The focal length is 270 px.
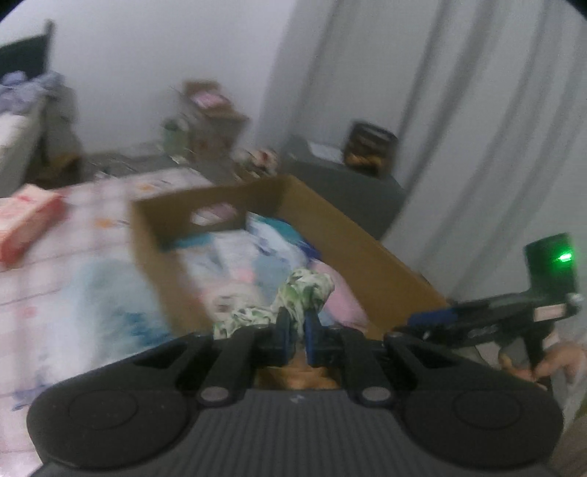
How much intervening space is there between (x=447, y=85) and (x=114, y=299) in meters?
1.395

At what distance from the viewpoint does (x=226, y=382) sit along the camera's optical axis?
0.211 feet

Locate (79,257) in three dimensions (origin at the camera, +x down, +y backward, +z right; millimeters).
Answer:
(12, -335, -342)

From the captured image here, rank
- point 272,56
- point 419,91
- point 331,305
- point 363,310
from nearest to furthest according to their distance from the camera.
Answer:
point 331,305 < point 363,310 < point 419,91 < point 272,56

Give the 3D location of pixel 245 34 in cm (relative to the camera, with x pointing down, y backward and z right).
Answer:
(-140.5, -137.0, -33.0)

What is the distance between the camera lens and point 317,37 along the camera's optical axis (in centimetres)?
129.6

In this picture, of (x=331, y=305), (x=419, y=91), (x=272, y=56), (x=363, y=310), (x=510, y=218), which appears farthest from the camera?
(x=272, y=56)

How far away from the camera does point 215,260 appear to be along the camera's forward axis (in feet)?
1.246

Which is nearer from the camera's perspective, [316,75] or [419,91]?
[419,91]

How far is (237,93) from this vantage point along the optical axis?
5.179 feet

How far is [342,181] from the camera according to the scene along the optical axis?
1142mm

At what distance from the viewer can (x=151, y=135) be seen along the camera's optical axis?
1.643 m

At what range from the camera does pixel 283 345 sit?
94 millimetres

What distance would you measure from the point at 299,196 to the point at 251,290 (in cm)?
20.8

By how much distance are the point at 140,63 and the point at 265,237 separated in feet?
5.703

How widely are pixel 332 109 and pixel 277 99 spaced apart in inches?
13.34

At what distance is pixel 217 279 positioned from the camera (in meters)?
0.322

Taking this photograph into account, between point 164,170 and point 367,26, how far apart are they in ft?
4.498

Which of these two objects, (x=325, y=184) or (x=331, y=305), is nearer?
(x=331, y=305)

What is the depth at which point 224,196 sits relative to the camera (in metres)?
0.409

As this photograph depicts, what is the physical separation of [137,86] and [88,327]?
1858 millimetres

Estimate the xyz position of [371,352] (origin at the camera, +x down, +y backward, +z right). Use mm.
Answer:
(33, -83, 25)

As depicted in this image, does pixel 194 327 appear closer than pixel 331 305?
Yes
